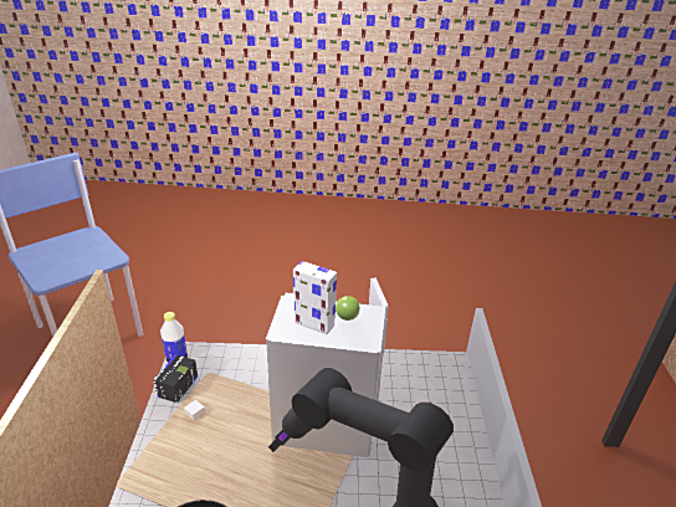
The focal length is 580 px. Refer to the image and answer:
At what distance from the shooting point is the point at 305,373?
4.483ft

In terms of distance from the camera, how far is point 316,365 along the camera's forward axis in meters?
1.35

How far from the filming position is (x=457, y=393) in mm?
1715

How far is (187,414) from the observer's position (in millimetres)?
1603

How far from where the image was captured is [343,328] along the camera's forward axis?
1.37 metres

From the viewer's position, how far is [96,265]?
8.676 ft

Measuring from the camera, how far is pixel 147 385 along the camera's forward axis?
263.2 cm

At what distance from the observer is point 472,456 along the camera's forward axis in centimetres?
151.8

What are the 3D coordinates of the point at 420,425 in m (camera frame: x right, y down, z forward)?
(0.150, 0.314, 1.027)

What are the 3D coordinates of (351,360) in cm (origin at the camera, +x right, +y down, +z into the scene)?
(3.0, 25.2, 132.5)

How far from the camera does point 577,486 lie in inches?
88.35
